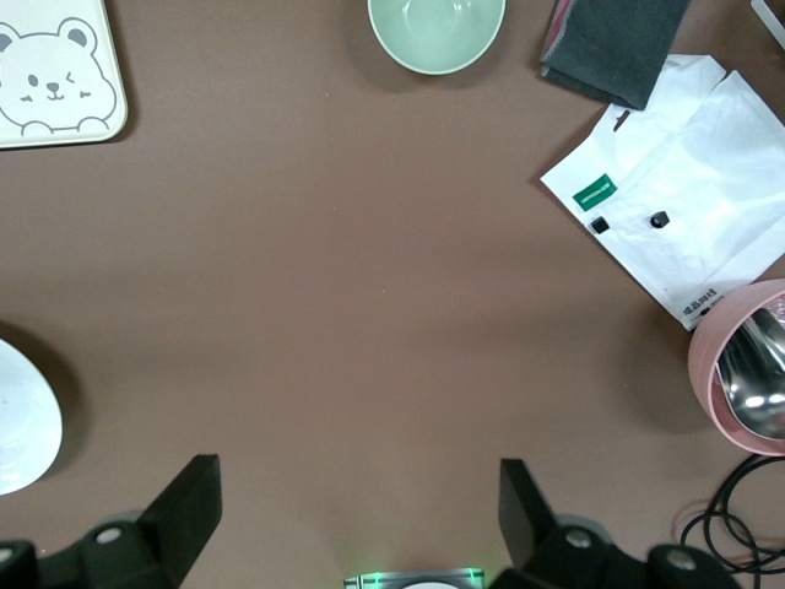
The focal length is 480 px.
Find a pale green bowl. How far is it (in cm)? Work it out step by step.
Position in the image: (434, 37)
Opposite edges: (378, 37), (494, 37)
Span in pixels = 494 − 378 = 116 px
True span ≈ 10.6 cm
Depth = focal length × true span / span in pixels = 480 × 10.6 / 116 = 43.9 cm
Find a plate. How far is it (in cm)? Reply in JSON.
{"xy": [31, 420], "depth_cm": 55.7}
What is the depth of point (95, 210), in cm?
49.9
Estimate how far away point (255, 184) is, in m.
0.50
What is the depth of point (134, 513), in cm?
61.3
